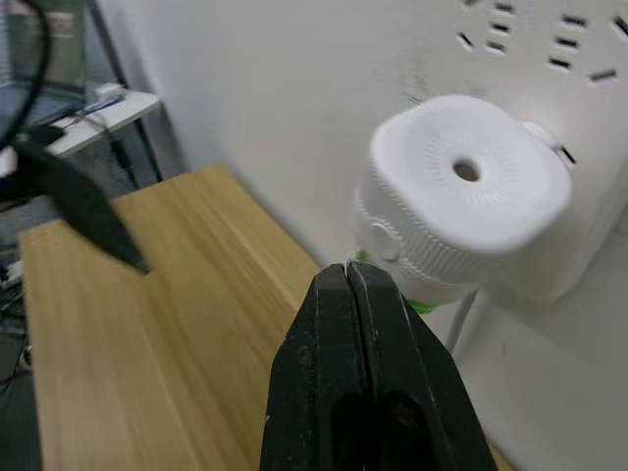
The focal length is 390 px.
(1) What distance is the point at [368, 337] from the camera at? Tell me briefly.
Solution: Maybe 6.7 cm.
(2) How far is the point at [256, 381] from where the picture was taken? Tell me briefly.
Solution: I'd estimate 34.5 cm.
(3) is the point at [25, 165] further away than 30 cm from cam
Solution: no
(4) i need the depth for the point at [196, 269]
Tell me briefly.
Solution: Its depth is about 44.7 cm.
(5) how far away is the point at [159, 245] from the camera in this shot
Tell me briefly.
Solution: Roughly 48.0 cm.
(6) is the point at [455, 138] closer than 17 cm to the camera
Solution: yes
